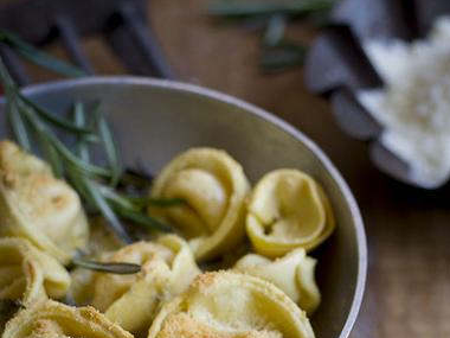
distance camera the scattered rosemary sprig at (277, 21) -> 55.6 cm
